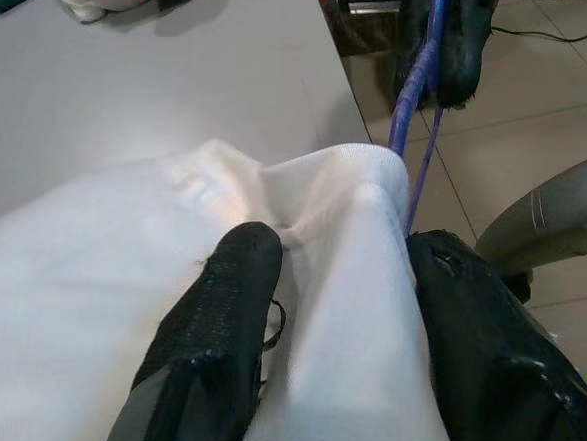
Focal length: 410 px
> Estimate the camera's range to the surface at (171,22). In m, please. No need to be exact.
Maybe 0.50 metres.
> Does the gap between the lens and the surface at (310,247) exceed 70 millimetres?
Yes.
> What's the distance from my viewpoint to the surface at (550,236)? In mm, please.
Roughly 509 millimetres.
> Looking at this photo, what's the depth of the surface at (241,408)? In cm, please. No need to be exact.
6 centimetres or so.
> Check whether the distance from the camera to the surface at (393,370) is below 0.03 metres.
No.
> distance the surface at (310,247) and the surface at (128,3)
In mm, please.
Close to 555 millimetres.
